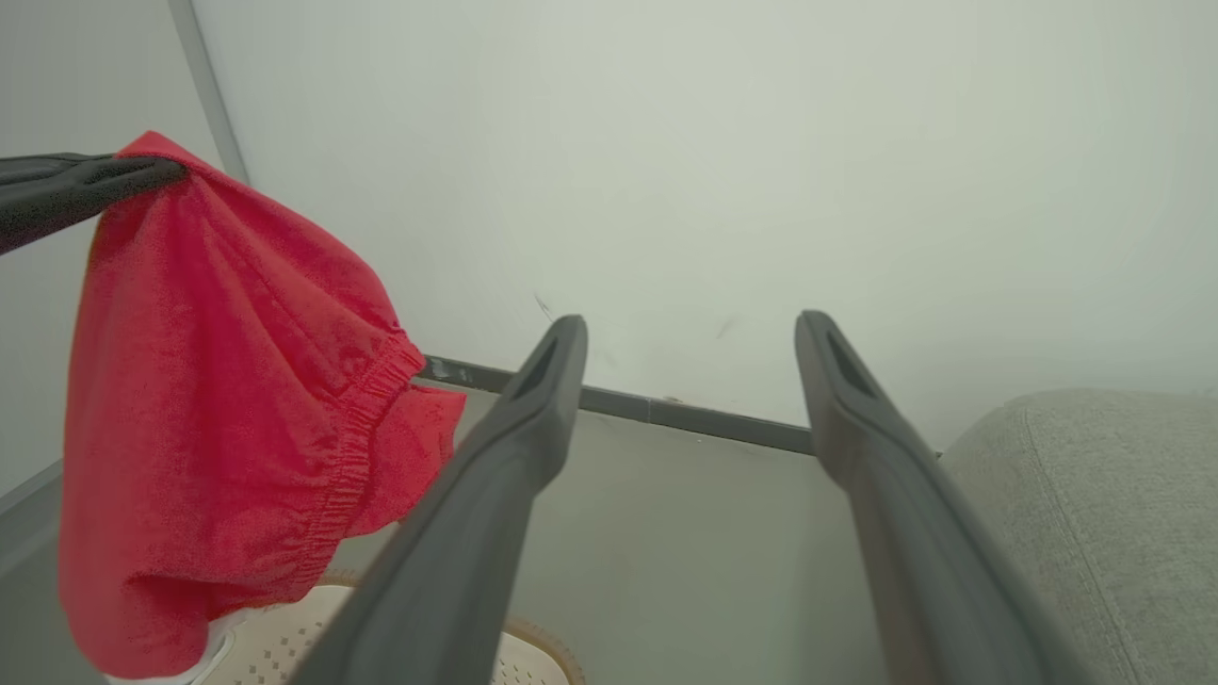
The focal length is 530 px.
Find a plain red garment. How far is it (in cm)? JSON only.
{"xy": [258, 439], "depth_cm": 20.4}
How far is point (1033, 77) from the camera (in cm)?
47.9
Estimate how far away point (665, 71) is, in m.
0.566
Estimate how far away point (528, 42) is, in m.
0.589
